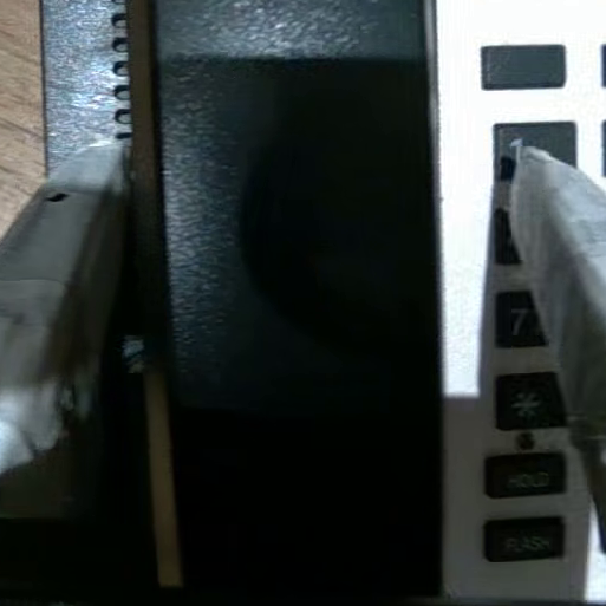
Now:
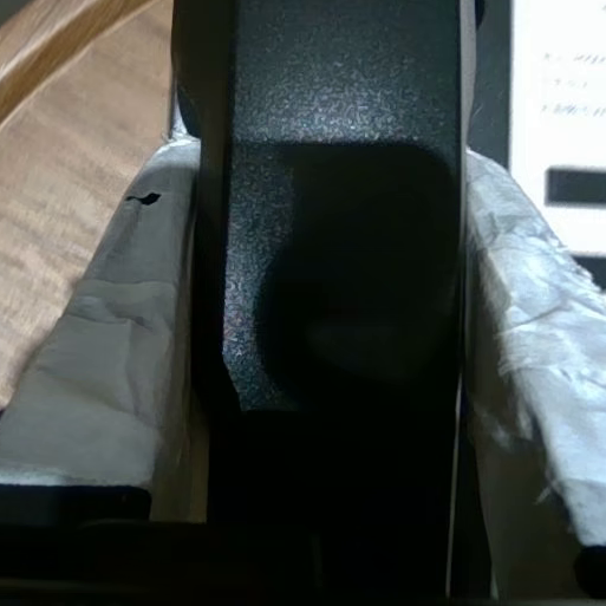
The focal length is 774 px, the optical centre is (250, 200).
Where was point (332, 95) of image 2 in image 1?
moved
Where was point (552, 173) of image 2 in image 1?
out of view
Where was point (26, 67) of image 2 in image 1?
out of view
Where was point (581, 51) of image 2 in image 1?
out of view
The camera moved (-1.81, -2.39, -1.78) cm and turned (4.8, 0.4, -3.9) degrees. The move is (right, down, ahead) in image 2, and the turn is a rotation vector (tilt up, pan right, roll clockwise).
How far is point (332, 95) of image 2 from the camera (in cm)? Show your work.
Same point in image 1: it moved, so can't triangulate
Estimated depth ≈ 9.5 cm
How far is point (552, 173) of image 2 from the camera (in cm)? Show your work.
Same point in image 1: out of view, so can't triangulate
Estimated depth ≈ 15.3 cm
